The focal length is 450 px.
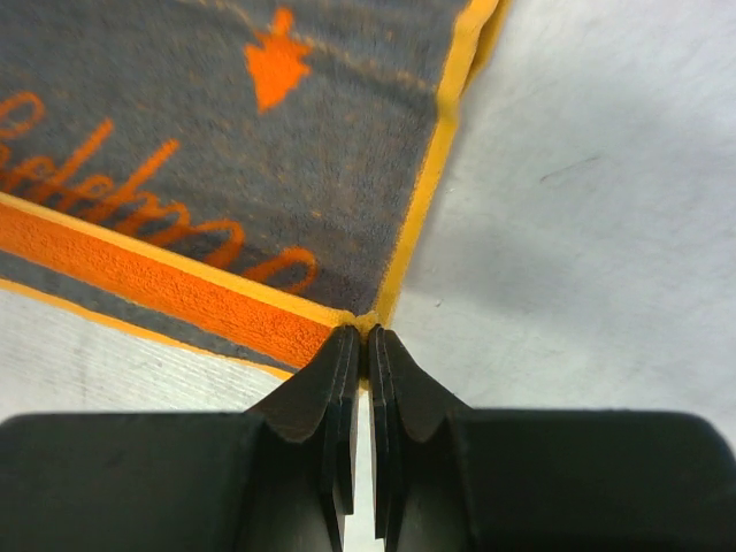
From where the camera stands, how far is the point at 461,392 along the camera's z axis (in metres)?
0.221

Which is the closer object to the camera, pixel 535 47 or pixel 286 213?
pixel 535 47

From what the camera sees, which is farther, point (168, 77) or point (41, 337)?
point (41, 337)

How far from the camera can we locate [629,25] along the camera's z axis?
151mm

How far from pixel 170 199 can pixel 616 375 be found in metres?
0.215

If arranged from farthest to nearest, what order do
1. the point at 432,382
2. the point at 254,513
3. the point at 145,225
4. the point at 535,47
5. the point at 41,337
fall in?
the point at 41,337 > the point at 145,225 > the point at 535,47 > the point at 432,382 > the point at 254,513

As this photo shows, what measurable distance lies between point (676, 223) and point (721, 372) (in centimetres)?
7.5

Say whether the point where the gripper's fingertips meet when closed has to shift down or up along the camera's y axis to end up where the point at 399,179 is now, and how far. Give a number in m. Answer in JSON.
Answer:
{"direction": "up", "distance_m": 0.056}

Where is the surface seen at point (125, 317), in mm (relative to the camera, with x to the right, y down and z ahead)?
(-121, 22, 228)

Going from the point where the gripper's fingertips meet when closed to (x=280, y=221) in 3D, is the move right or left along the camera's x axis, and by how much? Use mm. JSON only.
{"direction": "left", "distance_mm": 34}

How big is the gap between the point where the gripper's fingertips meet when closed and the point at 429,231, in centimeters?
6.3

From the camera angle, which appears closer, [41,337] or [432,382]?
[432,382]

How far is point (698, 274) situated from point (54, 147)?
0.904 feet

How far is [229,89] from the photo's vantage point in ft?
0.583

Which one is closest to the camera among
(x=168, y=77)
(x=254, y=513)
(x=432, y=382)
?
(x=254, y=513)

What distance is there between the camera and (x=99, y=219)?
20.4cm

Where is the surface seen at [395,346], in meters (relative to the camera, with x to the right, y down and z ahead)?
(0.008, 0.019, 0.119)

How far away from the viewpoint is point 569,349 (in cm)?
20.3

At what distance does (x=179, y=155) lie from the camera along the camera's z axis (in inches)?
7.45

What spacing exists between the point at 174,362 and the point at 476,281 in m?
0.163

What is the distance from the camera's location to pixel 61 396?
265mm

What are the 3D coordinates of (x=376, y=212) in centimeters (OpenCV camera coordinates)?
(0.5, -2.6, 18.6)

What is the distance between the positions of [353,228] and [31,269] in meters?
0.166

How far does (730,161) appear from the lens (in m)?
0.163

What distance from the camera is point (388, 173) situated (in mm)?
181

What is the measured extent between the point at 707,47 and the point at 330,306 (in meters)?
0.167

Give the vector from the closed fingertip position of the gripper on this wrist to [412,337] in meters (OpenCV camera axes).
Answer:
(0.025, 0.011, 0.063)
